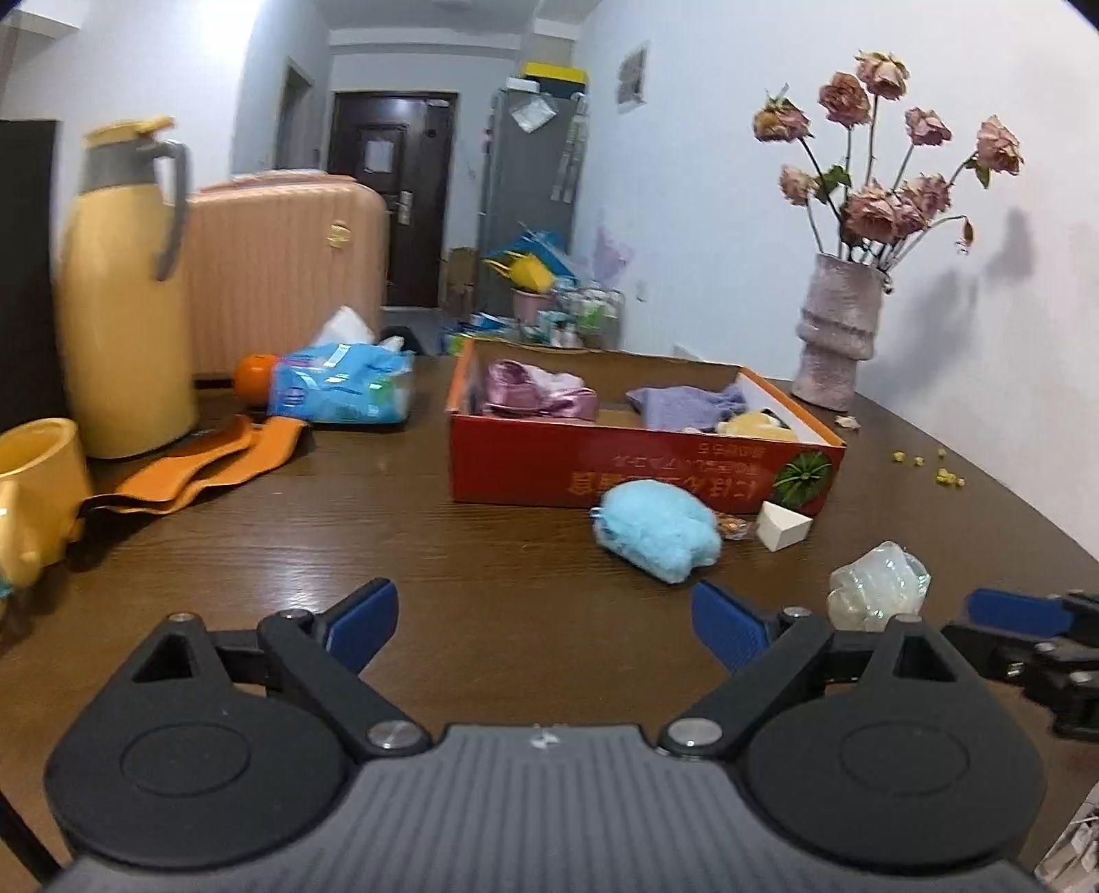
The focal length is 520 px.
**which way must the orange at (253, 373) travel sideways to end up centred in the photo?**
Right.

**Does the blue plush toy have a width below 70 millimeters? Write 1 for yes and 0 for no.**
0

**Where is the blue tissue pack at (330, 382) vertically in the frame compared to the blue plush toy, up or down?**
Up.

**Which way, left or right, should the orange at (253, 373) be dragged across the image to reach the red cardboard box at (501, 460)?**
Right.

